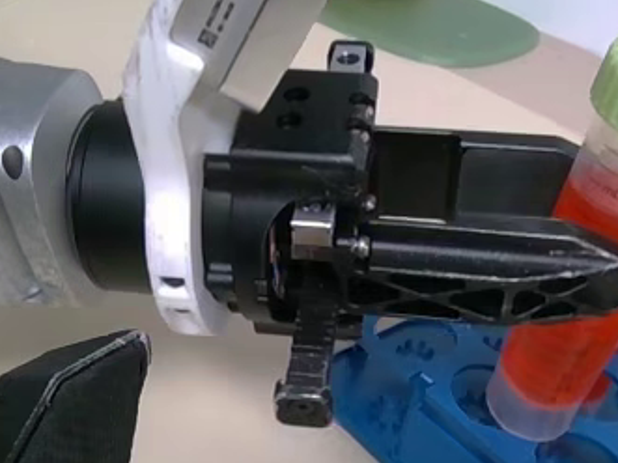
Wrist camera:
(1) Depth order question: does the point at (312, 387) come after the point at (499, 172) going away from the camera? Answer yes or no.
Solution: No
(2) Depth order question: does the point at (357, 355) come after the point at (365, 221) going away from the camera? Answer yes or no.
Solution: Yes
(3) depth from camera for the point at (282, 168)
In millimetres, please. Number only.
Solution: 157
(4) How far apart are the point at (312, 387) and the point at (99, 159) in real space, point to point in millimetres? Number only.
Solution: 73
(5) camera to the point at (2, 157) distance pls
In millimetres, please. Number only.
Solution: 162
(6) Compute the norm of the vector from the point at (357, 355) to the point at (365, 221). In millimetres, please. Number only.
Solution: 117
(7) Are the camera and the point at (99, 159) separated by more than 77 millimetres? Answer yes or no.
Solution: Yes
